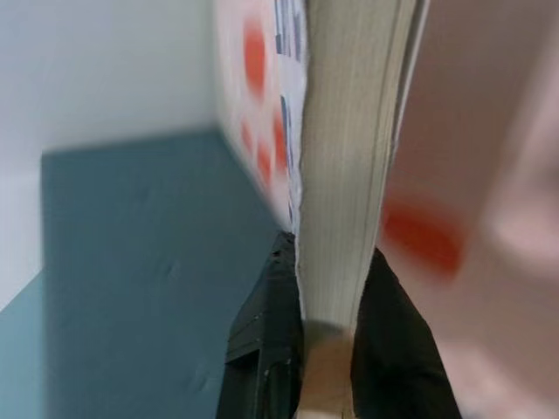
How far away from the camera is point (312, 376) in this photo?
7.0 cm

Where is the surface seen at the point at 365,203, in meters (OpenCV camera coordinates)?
(0.015, -0.001, 0.063)

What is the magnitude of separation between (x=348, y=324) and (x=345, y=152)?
33 mm

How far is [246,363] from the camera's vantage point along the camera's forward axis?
6.5 cm

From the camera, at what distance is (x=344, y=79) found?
0.186ft

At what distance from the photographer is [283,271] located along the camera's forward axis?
0.255ft

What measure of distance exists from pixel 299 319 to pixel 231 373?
0.016 m

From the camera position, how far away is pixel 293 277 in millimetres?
76

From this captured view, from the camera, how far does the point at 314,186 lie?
0.061 metres

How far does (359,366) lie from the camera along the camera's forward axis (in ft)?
0.218

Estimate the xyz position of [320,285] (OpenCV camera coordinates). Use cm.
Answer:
(0.7, 1.4, 6.6)

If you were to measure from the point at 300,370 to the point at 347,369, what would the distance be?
1.1 centimetres

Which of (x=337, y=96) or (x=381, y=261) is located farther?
(x=381, y=261)

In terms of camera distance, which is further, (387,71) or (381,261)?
(381,261)

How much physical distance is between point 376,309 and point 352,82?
4.1 centimetres

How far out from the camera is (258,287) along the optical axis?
3.02 inches

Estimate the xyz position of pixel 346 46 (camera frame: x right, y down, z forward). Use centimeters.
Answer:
(1.0, -2.5, 5.5)

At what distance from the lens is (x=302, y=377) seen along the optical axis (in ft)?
0.221
